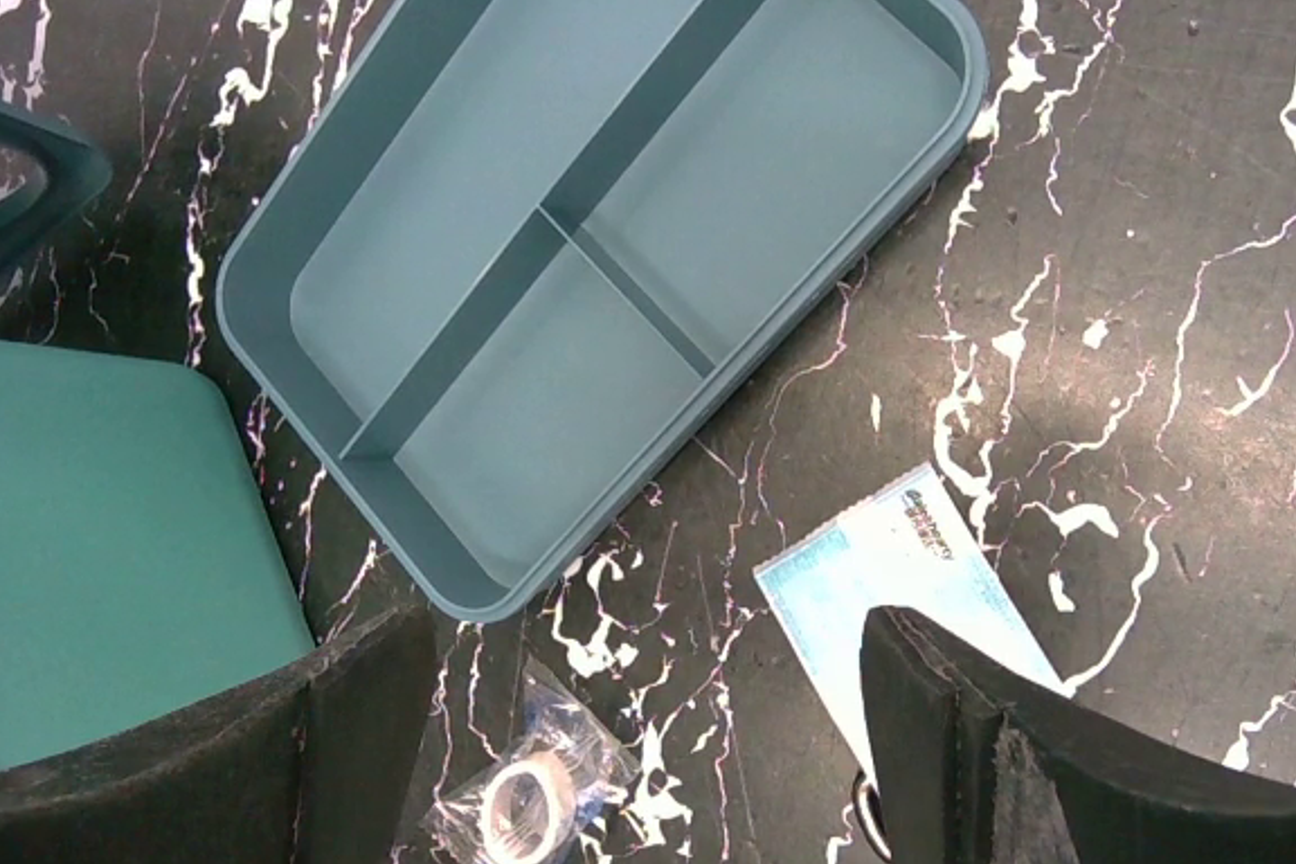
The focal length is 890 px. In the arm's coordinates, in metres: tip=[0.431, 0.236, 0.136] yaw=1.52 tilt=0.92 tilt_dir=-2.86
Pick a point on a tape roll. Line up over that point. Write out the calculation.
Tape roll: at (509, 844)
Spot straight below the gripper: (808, 568)
Gap right in the image ≈ -0.097 m
Gap up in the image ≈ -0.093 m
Image right, in the arm's axes = (cos(yaw), sin(yaw)) = (cos(1.52), sin(1.52)) = (0.051, 0.999)
Image up, in the arm's axes = (-sin(yaw), cos(yaw)) = (-0.999, 0.051)
Move = gap right × image right + gap up × image up = -0.097 × (0.051, 0.999) + (-0.093) × (-0.999, 0.051) = (0.088, -0.102) m
Goal = tip + move = (0.431, 0.236) + (0.088, -0.102) = (0.519, 0.134) m
Distance to move = √(0.088² + (-0.102)²) = 0.135 m
Lined up before moving (within 0.02 m)? 0.135 ≥ 0.02, so no
